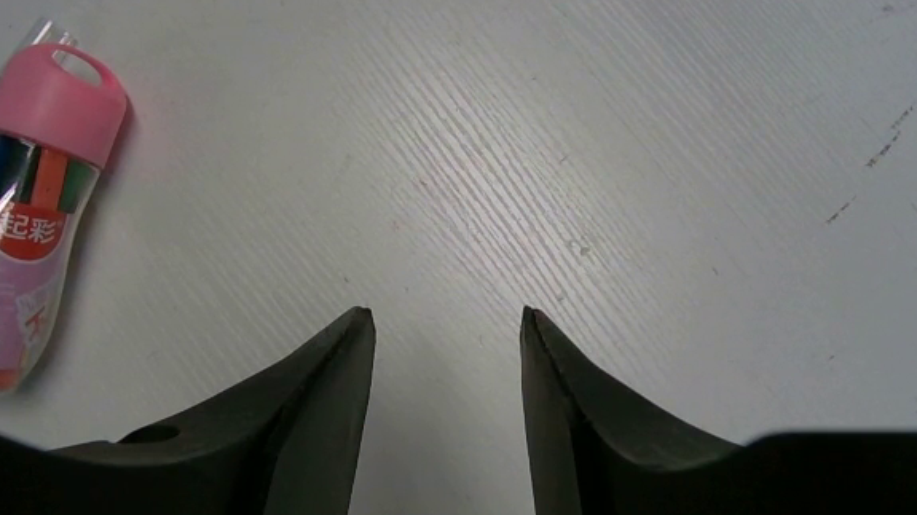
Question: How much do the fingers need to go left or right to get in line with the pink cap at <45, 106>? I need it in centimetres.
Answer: 15.4 centimetres left.

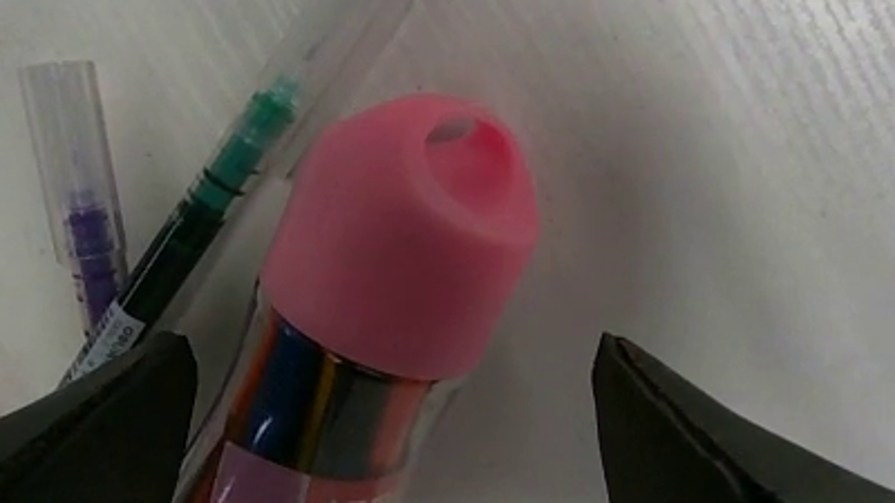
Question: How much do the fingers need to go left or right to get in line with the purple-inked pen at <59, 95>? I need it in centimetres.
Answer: 6.9 centimetres left.

